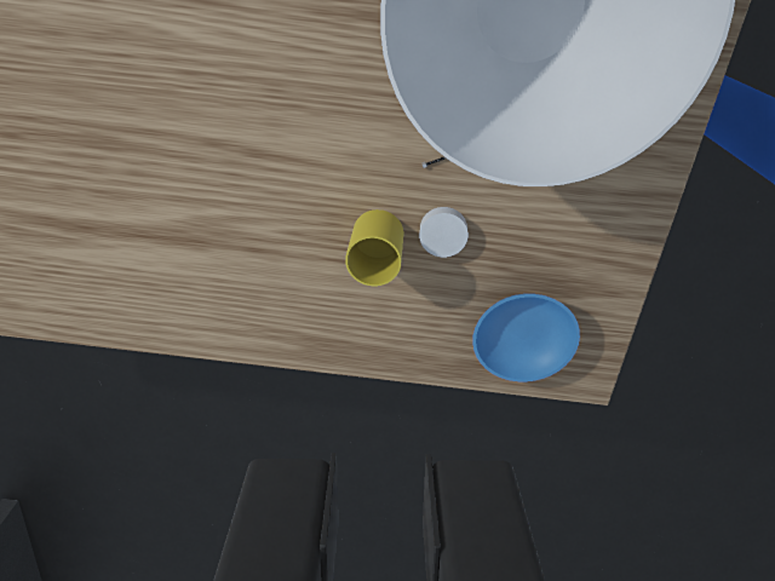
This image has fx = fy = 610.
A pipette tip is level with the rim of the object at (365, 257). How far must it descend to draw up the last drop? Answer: About 4.9 cm.
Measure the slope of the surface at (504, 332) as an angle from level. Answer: About 0°.
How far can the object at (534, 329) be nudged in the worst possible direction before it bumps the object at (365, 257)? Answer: About 9.4 cm.
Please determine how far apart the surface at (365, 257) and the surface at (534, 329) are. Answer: About 17.6 cm.
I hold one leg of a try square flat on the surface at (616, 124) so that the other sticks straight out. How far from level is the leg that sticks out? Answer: About 26°.
